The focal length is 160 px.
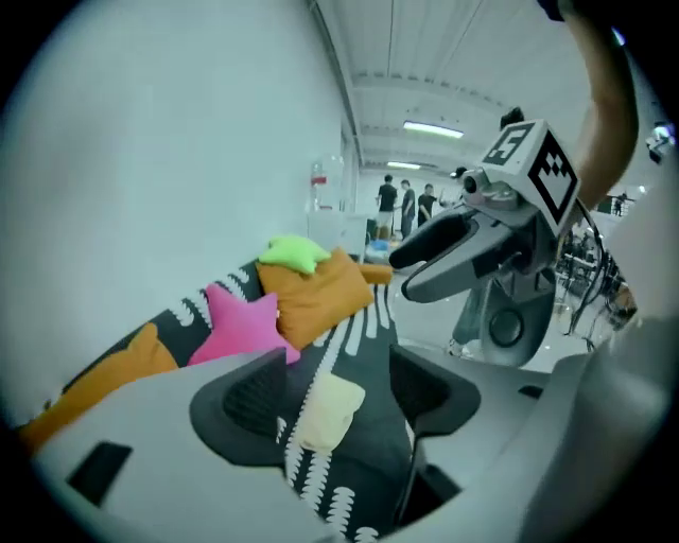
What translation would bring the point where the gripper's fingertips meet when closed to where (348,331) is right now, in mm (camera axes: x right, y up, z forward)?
(39, -264, 664)

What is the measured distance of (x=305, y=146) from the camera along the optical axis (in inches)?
47.63

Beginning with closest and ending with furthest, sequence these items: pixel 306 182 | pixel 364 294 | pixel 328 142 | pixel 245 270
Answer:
pixel 245 270 → pixel 364 294 → pixel 306 182 → pixel 328 142

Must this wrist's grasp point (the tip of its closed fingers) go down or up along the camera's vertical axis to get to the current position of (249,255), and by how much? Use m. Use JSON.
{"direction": "up", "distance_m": 0.122}

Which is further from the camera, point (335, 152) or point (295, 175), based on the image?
point (335, 152)

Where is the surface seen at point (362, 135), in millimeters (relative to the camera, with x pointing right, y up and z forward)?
(715, 4128, 4066)

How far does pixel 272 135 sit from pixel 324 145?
1299 mm

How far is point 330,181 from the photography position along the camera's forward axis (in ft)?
4.676

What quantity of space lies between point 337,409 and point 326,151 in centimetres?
251.9

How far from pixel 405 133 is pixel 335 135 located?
3200 millimetres

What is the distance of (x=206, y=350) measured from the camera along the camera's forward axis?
36.8cm

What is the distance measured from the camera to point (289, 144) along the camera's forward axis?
0.952 metres

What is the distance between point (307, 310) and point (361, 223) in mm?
2475

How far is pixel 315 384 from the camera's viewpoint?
19.33 inches

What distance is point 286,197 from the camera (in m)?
1.060

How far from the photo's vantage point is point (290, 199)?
1.106 m

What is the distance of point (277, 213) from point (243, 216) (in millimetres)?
326

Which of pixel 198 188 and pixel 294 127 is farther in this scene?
pixel 294 127

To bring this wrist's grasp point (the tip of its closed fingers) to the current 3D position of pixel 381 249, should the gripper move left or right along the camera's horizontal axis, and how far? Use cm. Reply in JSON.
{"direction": "right", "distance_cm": 83.9}

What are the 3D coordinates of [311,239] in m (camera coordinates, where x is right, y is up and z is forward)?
(-0.271, 0.290, 1.533)

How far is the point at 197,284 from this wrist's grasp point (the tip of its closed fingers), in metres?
0.613

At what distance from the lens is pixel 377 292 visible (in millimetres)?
1134

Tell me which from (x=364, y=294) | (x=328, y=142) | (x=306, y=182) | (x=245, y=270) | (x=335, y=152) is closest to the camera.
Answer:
(x=245, y=270)

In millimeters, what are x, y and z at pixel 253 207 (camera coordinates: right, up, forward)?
(-436, 312, 724)

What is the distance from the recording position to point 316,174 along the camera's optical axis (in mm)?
1403

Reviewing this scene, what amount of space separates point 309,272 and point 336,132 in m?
2.843
